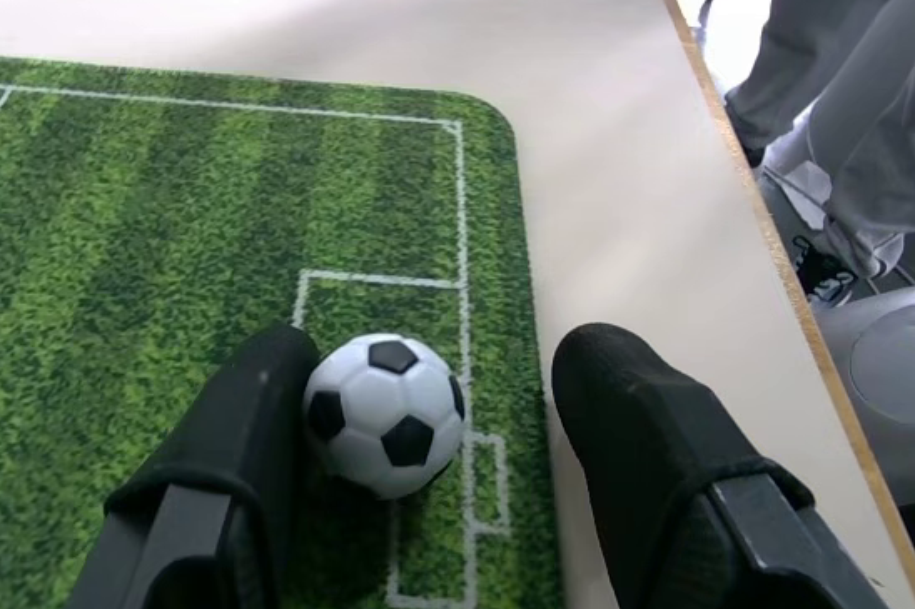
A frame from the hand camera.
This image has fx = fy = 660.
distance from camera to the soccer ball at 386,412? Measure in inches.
About 3.4 in from the camera.
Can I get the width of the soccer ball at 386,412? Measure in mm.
Looks like 22 mm.
